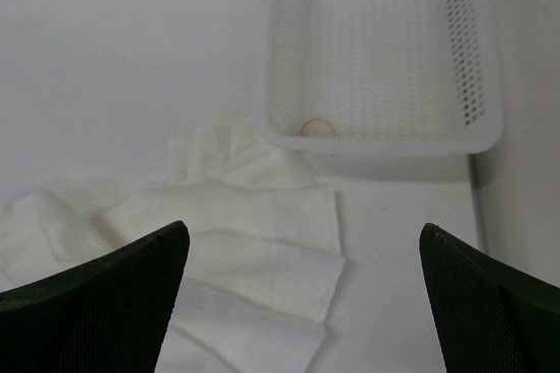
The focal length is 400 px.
tool tip to the thin white fabric garment seen at [290, 279]: 307 millimetres
fingers to the basket seen at [377, 66] forward along the tool axis: 392 millimetres
